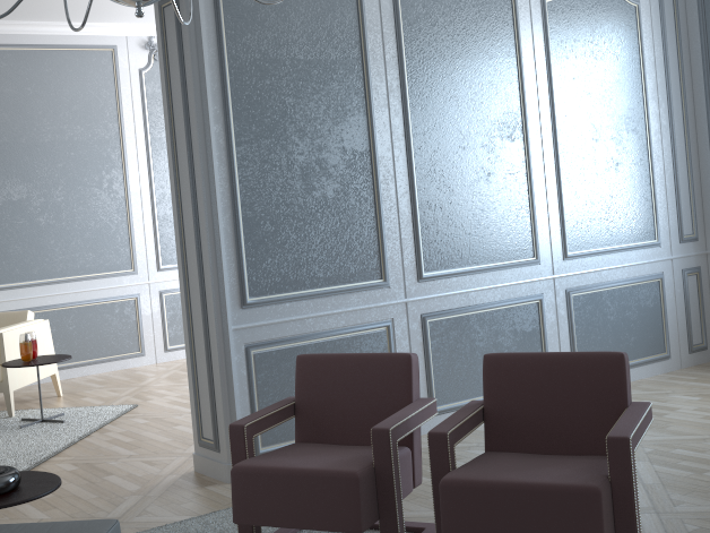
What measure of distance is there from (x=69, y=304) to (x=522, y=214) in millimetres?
3850

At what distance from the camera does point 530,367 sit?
326cm

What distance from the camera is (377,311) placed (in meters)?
4.80

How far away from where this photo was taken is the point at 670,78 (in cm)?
612

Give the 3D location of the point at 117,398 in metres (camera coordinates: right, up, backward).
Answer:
(-1.58, -0.88, -6.60)

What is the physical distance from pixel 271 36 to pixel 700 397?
2.87 meters

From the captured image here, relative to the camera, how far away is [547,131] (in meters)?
5.50

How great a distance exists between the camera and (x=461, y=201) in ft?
16.8

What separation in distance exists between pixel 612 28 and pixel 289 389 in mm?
2905

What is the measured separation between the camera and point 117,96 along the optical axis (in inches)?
309

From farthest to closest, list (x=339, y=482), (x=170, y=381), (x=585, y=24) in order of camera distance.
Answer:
(x=170, y=381), (x=585, y=24), (x=339, y=482)

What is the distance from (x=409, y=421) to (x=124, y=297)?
506 centimetres

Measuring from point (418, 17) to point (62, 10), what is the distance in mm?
3314

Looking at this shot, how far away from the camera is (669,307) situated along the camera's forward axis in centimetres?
609

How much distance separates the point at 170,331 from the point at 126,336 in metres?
0.39

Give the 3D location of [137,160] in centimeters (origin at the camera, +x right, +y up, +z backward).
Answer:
(-176, 86, -797)

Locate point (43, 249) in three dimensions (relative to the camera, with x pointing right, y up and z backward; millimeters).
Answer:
(-2378, 126, -7498)

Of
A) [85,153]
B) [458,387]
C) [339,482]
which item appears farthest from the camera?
[85,153]

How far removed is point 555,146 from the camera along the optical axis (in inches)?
218

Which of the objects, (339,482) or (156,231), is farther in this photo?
(156,231)

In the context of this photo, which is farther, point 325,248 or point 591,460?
point 325,248

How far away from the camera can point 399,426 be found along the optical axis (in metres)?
3.17

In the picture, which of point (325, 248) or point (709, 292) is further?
point (709, 292)
